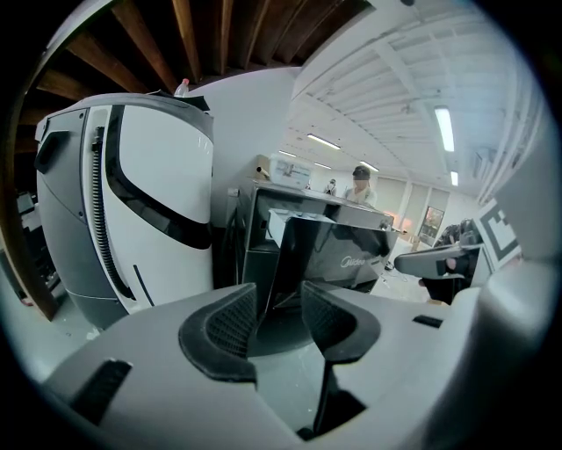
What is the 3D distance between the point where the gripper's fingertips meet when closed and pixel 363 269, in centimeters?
10.2

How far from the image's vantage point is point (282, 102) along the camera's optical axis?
1.339 meters

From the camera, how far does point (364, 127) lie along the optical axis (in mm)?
2293

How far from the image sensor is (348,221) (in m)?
0.327

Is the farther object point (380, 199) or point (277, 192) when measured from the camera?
point (380, 199)

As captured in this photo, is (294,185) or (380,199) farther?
(380,199)

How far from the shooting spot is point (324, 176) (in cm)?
584.8

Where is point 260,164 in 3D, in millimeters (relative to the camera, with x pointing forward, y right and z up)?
(1486, -228, 669)

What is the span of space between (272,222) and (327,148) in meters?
4.786

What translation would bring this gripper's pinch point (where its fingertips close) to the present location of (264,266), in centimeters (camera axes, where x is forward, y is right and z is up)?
(18.3, -4.2, -5.1)

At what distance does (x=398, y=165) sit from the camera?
350.9cm

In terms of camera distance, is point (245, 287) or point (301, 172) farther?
point (301, 172)

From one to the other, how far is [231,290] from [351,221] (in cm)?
33.6

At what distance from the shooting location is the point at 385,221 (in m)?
0.415

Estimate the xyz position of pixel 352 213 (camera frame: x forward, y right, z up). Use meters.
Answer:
(0.324, 0.193, 0.022)

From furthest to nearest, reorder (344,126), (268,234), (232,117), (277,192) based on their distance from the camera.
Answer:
(344,126) > (232,117) > (268,234) > (277,192)

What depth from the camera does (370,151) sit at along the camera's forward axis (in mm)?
3376

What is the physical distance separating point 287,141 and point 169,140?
473.8cm

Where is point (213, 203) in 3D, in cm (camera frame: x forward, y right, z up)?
(149.3, -79.3, 21.5)

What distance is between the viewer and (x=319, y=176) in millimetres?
5839

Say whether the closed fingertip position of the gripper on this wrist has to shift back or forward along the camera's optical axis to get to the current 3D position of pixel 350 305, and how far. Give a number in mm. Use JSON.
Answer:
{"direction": "back", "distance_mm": 45}

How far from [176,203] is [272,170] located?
0.305m

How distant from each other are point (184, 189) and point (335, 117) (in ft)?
10.371

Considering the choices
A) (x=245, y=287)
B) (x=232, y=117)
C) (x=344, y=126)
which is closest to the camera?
(x=245, y=287)

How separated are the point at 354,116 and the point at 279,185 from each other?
3.001 meters

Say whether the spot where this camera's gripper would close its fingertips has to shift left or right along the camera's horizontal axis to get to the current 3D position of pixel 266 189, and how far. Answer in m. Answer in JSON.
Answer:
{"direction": "left", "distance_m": 0.033}

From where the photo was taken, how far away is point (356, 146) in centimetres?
336.8
